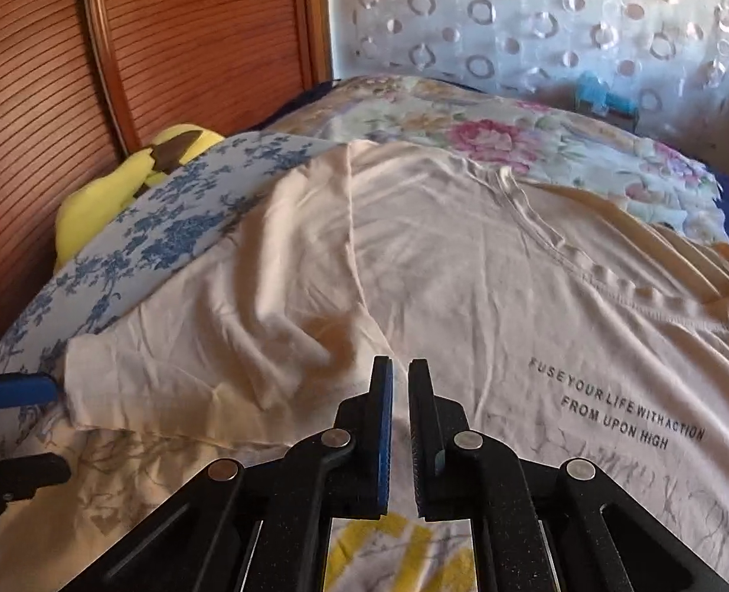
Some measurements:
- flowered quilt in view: Yes
